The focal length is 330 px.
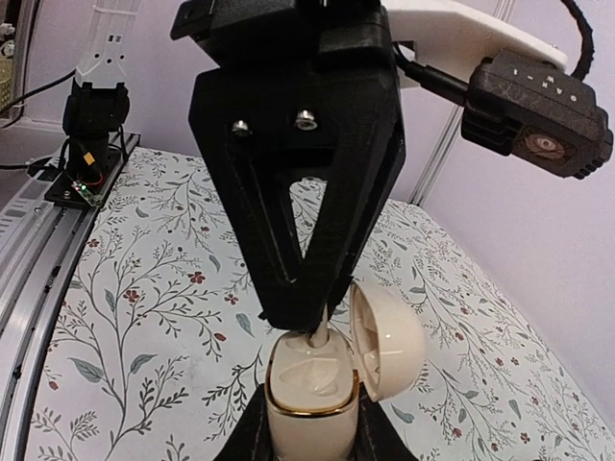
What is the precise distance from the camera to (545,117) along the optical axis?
0.255 feet

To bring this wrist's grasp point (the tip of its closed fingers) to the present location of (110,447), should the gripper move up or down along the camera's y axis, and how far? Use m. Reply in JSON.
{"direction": "down", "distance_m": 0.096}

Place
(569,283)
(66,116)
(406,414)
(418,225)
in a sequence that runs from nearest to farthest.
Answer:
(406,414) < (66,116) < (569,283) < (418,225)

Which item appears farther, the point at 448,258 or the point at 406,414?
the point at 448,258

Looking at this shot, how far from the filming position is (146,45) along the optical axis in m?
0.516

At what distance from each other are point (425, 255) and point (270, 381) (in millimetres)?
566

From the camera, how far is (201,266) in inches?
13.99

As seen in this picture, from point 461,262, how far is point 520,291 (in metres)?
0.141

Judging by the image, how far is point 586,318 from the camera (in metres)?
0.417

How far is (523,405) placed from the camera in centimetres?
31.6

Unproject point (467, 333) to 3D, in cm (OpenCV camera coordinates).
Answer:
(22.8, 15.1, 41.7)

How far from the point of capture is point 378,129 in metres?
0.080

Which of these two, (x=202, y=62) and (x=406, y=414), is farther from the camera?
(x=202, y=62)

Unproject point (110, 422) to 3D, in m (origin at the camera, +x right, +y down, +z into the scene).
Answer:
(-0.141, 0.137, 0.174)

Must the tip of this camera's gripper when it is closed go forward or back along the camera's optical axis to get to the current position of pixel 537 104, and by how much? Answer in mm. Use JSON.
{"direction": "back", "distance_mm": 17}

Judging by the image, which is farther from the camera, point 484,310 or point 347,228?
point 484,310

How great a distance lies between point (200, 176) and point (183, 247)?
21.4cm

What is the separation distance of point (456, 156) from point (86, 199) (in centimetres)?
80.8

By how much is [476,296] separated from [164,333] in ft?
1.638

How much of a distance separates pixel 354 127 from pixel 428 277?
49.4 cm

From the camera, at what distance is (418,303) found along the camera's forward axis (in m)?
0.446

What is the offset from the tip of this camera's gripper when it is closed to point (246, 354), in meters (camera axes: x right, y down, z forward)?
(-0.057, 0.062, 0.184)

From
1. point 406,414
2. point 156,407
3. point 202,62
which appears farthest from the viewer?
point 202,62

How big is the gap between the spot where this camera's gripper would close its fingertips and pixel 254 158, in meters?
0.077

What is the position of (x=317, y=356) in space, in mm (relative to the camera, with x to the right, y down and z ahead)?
(2, 35, 85)

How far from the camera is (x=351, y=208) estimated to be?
84 millimetres

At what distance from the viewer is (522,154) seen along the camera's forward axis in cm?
10.4
